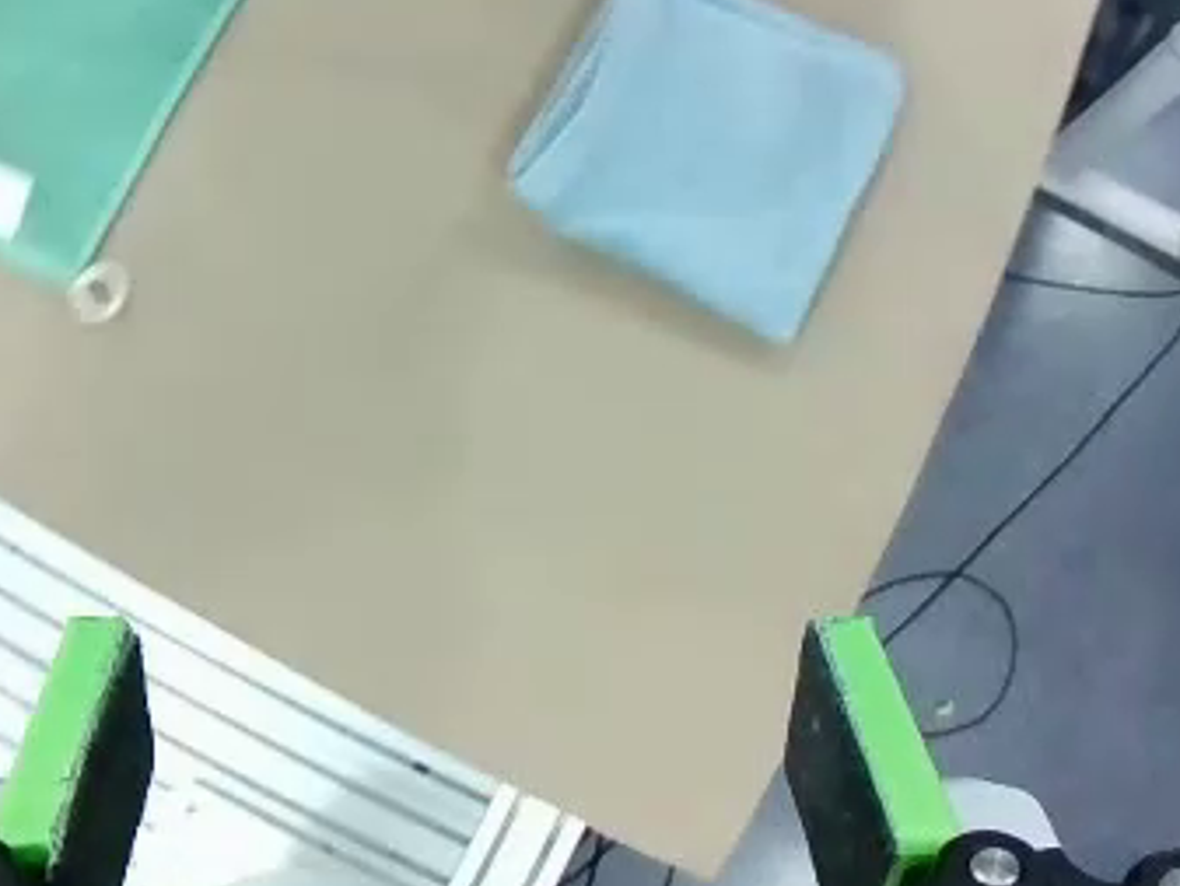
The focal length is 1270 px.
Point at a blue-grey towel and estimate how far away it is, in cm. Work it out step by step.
Pixel: (716, 138)
Edge pixels: (572, 54), (859, 201)
Size in the image = sqrt((859 - 572)^2 + (201 - 54)^2) = 322 px
Real size ≈ 17.1 cm
Distance = focal length * real size / size in the image = 1270 * 17.1 / 322 = 67.4 cm
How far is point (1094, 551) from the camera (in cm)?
148.2
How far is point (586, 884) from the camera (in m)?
1.438
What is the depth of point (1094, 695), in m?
1.445
